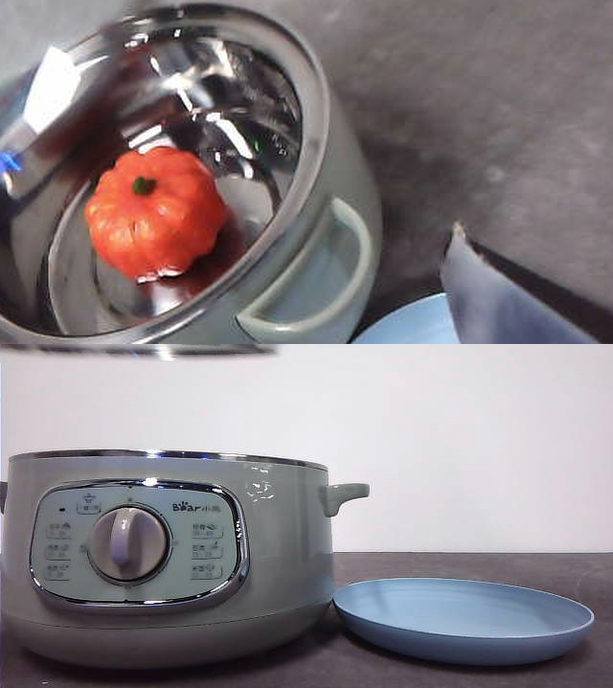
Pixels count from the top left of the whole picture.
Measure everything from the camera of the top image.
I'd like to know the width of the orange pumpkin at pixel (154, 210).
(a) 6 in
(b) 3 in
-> (b) 3 in
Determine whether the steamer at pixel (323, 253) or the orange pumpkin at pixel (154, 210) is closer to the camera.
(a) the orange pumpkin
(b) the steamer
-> (b) the steamer
